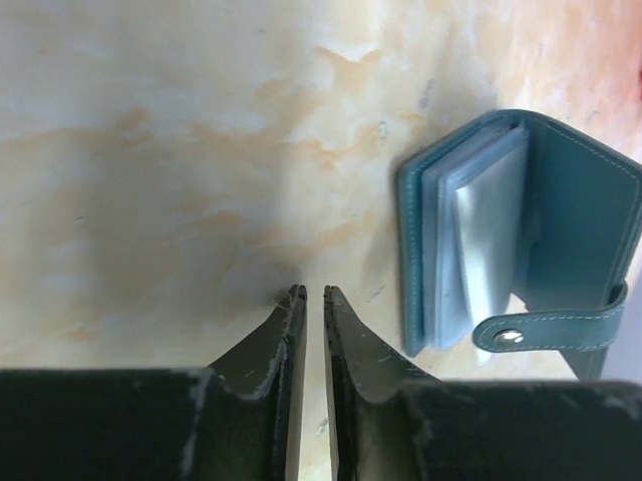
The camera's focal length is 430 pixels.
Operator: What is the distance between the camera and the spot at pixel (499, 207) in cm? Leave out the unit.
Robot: 18.4
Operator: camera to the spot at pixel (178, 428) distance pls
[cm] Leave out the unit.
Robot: 3.7
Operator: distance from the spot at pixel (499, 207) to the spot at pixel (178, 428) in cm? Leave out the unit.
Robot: 17.4
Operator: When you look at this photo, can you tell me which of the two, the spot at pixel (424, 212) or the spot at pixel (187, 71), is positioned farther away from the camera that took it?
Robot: spot at pixel (424, 212)
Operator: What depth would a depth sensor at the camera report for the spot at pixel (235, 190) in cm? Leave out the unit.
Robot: 12.2
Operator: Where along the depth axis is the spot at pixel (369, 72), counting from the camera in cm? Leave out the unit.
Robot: 14.1
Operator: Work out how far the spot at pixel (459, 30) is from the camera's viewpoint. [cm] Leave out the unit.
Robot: 16.5
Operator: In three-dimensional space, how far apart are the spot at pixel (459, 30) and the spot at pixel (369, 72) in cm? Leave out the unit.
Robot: 5.1
